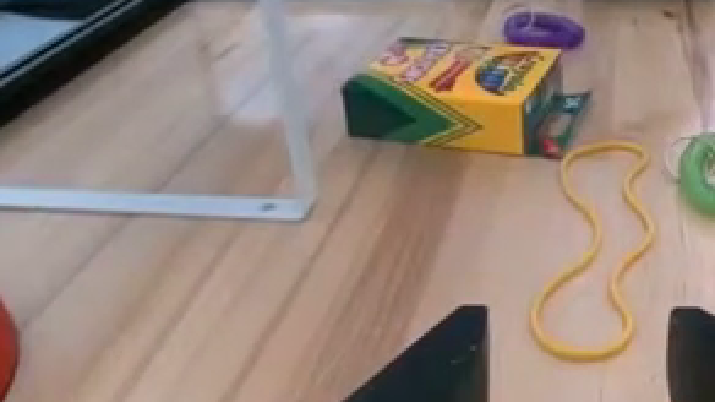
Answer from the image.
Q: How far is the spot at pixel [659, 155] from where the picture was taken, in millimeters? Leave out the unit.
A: 360
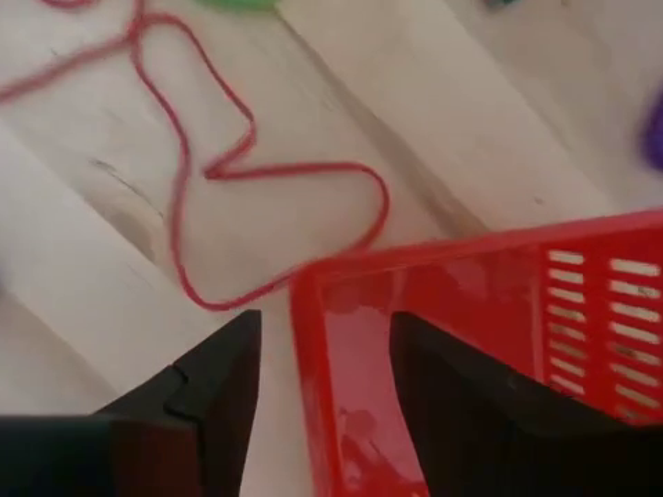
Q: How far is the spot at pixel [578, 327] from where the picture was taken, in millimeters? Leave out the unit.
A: 169
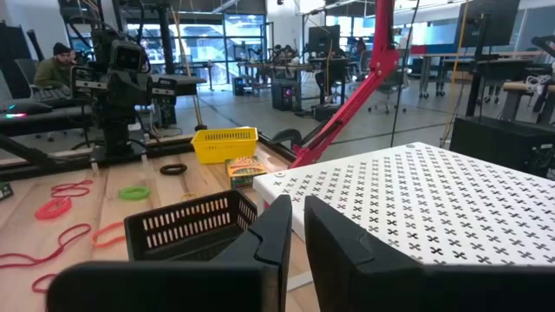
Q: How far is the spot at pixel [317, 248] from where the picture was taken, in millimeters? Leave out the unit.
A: 88
